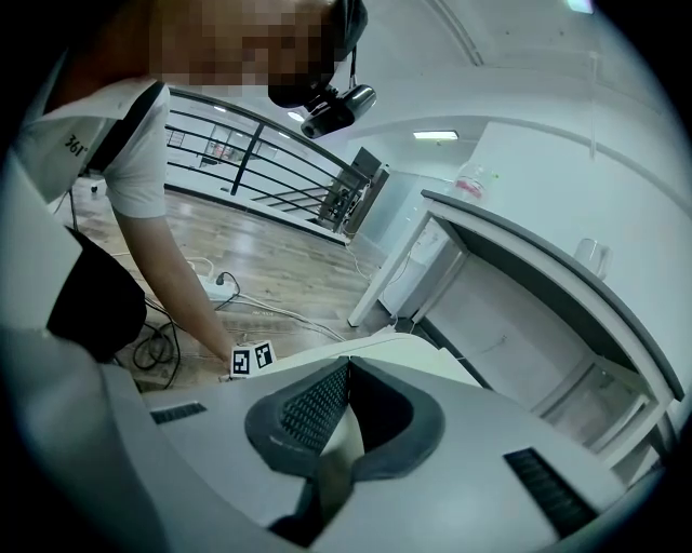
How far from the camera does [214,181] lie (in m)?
1.39

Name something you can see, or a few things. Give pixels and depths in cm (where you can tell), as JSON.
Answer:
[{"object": "dark railing", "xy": [250, 152], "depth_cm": 134.8}, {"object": "white cabinet", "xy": [508, 304]}]

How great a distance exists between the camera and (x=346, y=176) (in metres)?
2.16

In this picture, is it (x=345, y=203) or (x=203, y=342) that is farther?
(x=345, y=203)

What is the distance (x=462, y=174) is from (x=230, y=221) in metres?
1.88

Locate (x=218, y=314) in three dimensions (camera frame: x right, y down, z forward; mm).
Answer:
(-479, 134, 499)

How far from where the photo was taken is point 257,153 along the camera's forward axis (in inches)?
59.54

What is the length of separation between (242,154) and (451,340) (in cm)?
273.3

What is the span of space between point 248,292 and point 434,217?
945 millimetres

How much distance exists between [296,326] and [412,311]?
38.02 inches

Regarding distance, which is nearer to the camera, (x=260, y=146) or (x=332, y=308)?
(x=332, y=308)

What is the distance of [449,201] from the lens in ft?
1.73

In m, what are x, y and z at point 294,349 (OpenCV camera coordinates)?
(-0.205, 0.265, 0.564)

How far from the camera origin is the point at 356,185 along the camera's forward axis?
214.9cm

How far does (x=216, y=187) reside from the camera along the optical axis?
144.0 cm

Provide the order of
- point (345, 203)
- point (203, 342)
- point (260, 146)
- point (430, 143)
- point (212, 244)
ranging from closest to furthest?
point (203, 342) → point (212, 244) → point (260, 146) → point (345, 203) → point (430, 143)

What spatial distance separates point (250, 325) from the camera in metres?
0.54

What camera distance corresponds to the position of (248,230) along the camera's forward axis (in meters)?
1.22
